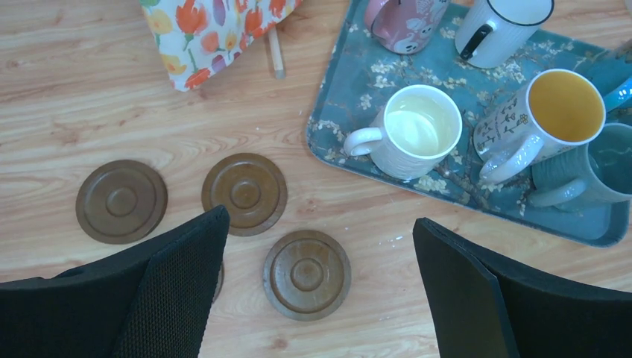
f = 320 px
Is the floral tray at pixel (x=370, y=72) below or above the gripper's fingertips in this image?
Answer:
above
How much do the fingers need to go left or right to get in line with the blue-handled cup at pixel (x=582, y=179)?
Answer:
right 29.7 cm
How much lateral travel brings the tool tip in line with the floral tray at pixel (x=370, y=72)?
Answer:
right 6.5 cm
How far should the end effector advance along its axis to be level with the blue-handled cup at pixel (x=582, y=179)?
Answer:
approx. 16.1 cm
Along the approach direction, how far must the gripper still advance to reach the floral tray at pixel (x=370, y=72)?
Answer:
approx. 34.5 cm
